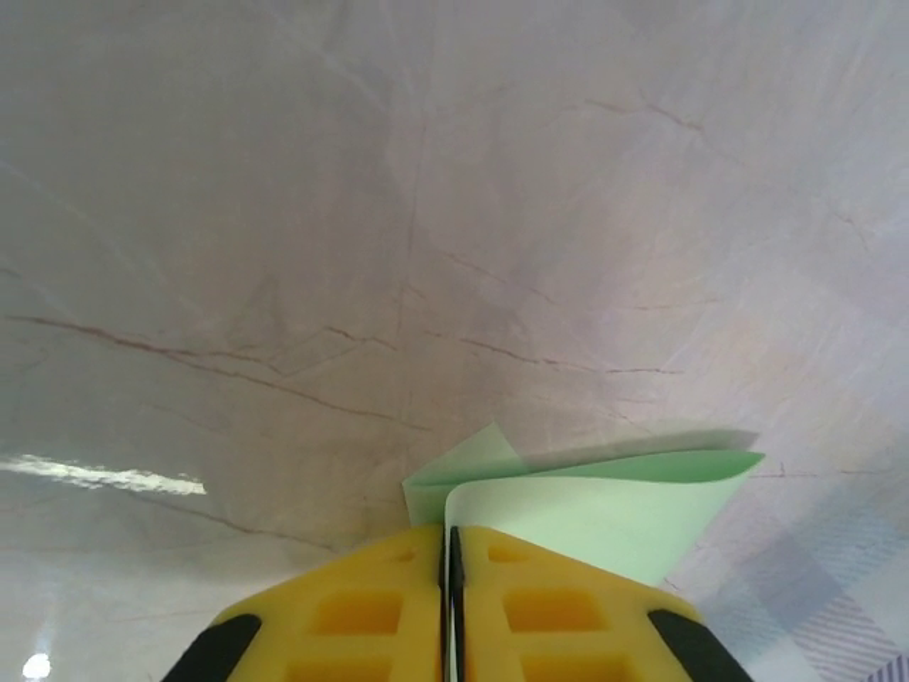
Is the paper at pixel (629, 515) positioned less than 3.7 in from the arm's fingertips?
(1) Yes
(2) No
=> (1)
